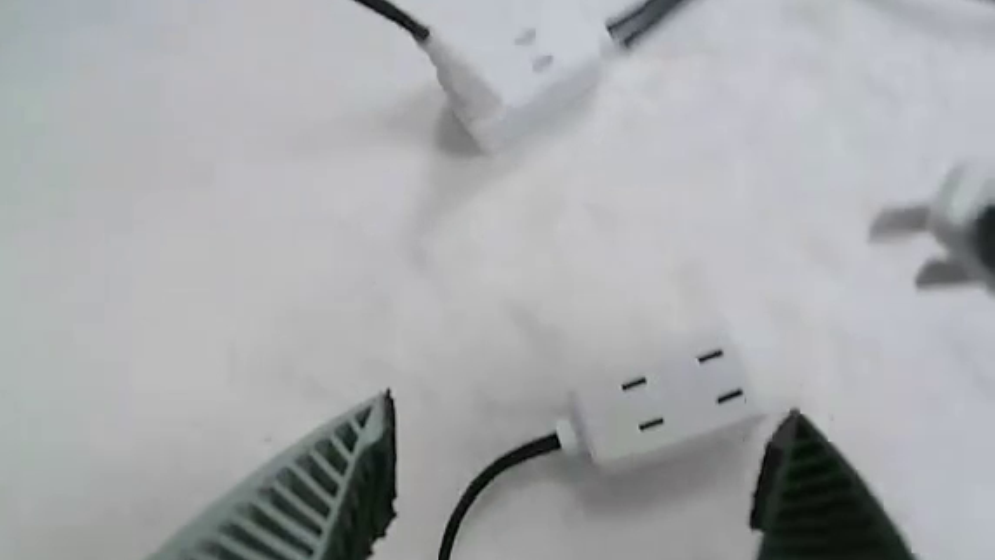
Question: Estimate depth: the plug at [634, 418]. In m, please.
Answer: Close to 0.229 m.

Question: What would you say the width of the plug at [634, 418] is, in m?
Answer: 0.024 m or so.

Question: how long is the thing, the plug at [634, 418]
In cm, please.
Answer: 5.5 cm or so.

